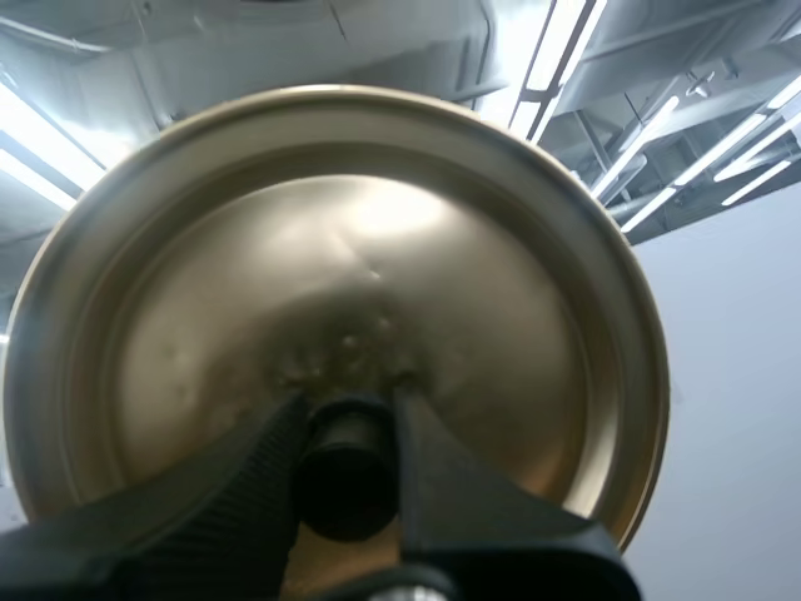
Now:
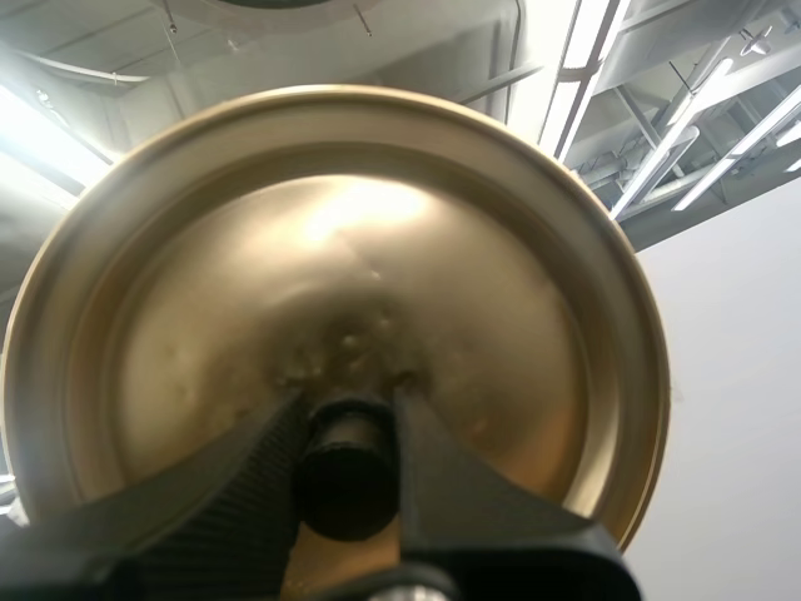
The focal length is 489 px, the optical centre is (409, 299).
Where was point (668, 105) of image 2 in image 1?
[621, 133]
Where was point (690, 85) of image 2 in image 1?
[641, 117]
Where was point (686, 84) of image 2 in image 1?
[637, 115]
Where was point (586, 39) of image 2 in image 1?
[549, 64]
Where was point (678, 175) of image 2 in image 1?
[626, 199]
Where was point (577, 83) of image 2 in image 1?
[538, 104]
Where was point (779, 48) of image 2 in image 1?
[719, 92]
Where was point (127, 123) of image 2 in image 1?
[84, 93]
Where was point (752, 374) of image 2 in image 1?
hidden
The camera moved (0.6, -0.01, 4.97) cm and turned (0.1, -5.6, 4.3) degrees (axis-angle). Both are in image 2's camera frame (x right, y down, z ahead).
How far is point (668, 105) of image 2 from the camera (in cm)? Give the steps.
Same point in image 1: (621, 133)
Lens distortion: small
Without the rotation = (621, 133) rotated by (-0.1, 5.6, -4.3) degrees = (666, 108)
Shift in y = 108 - 105 = 3 px, too small to triangulate
Depth ≈ 337.5 cm
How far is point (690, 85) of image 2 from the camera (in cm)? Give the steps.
Same point in image 1: (641, 117)
Lens distortion: small
Without the rotation = (641, 117) rotated by (-0.1, 5.6, -4.3) degrees = (687, 89)
Shift in y = 89 - 85 = 4 px, too small to triangulate
Depth ≈ 309.1 cm
